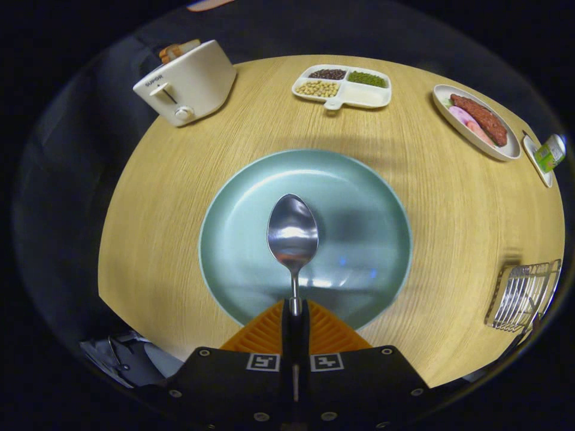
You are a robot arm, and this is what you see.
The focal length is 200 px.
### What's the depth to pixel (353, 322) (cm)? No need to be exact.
15 centimeters.

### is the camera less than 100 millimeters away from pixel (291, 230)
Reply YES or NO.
NO.

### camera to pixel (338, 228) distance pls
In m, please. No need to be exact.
0.20 meters.

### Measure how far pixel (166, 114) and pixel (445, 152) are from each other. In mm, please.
472 millimeters.

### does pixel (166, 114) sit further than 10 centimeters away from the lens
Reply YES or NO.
YES.

